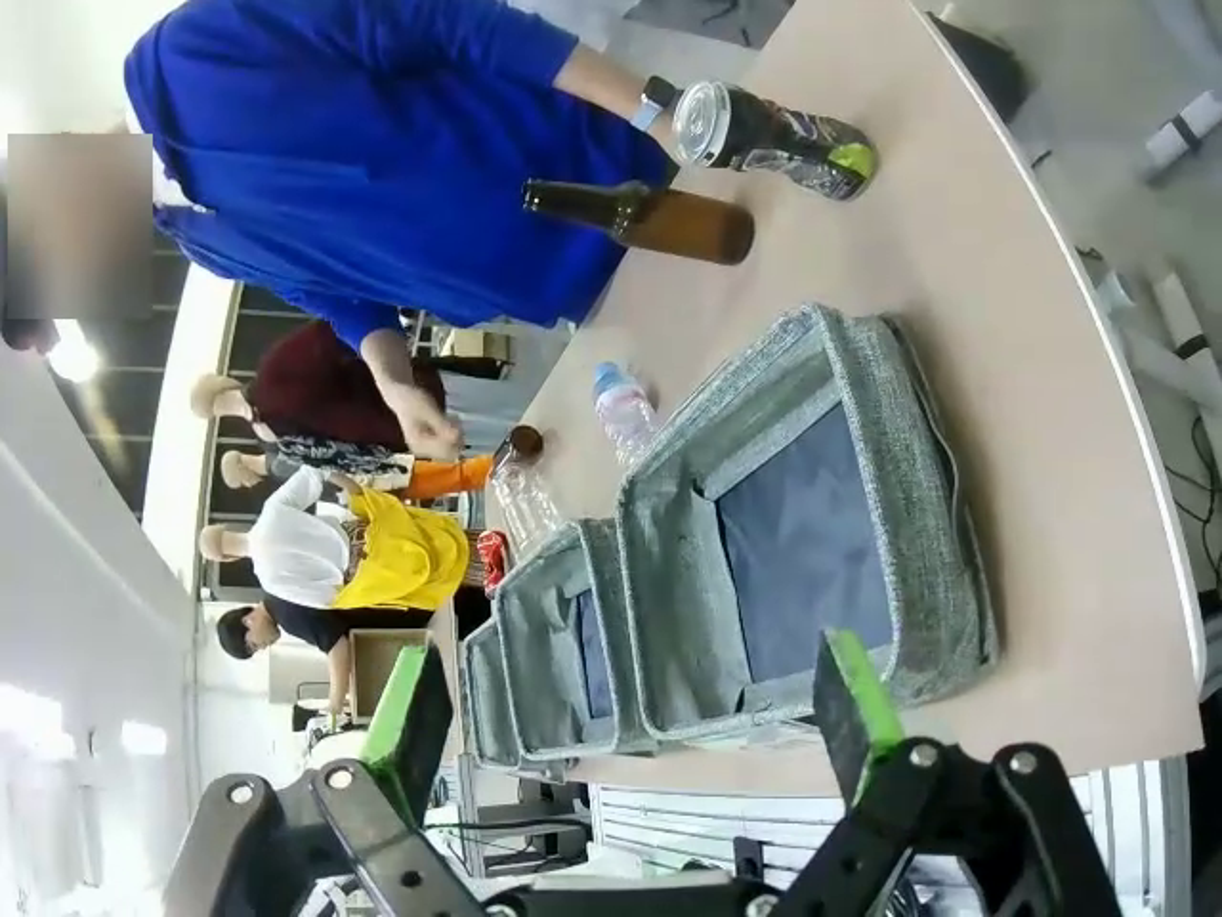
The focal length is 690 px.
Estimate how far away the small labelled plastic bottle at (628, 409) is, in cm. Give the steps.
Actual span ≈ 5.0 cm
Opposite edges: (602, 422), (647, 400)
Span in pixels = √((647 - 602)² + (422 - 400)²) = 50 px
Depth = focal length · actual span / span in pixels = 690 · 5.0 / 50 = 69.0 cm
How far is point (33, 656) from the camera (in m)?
2.177
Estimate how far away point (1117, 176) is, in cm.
89.2
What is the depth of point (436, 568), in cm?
267.8
